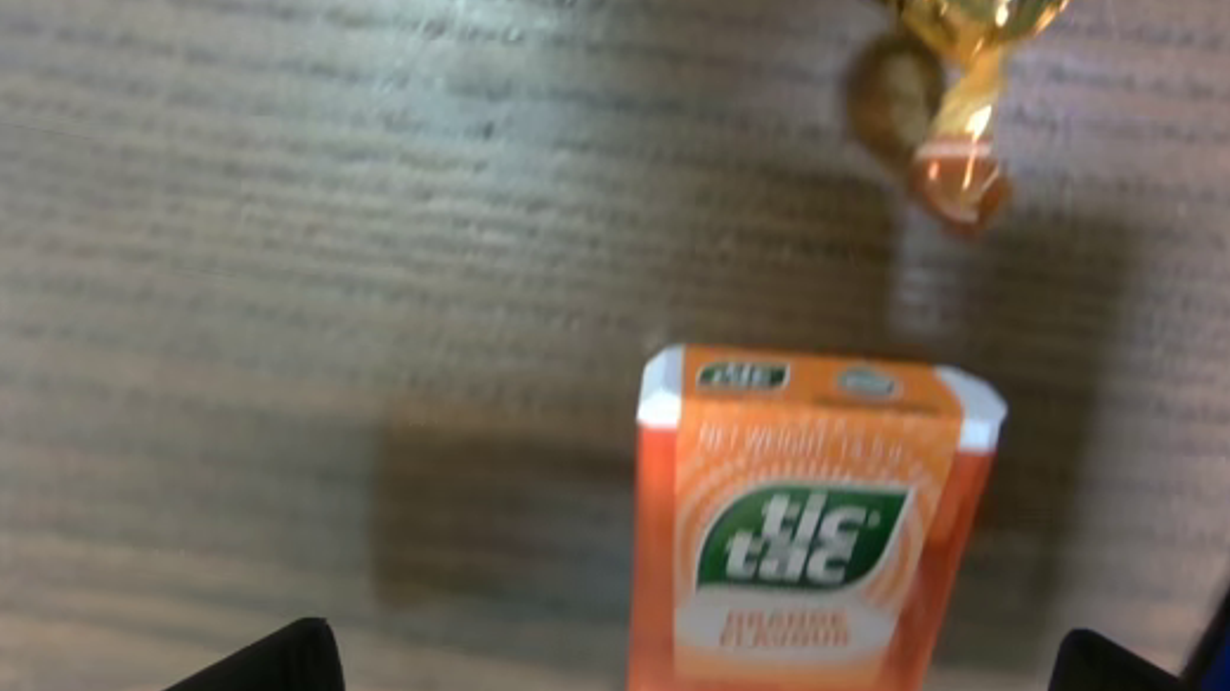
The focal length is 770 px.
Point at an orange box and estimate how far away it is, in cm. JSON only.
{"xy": [814, 457], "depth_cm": 8.0}
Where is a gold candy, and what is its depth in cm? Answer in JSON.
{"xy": [975, 8], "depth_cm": 6.6}
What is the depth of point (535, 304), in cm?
8.9
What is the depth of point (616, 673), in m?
0.112
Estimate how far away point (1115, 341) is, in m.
0.092
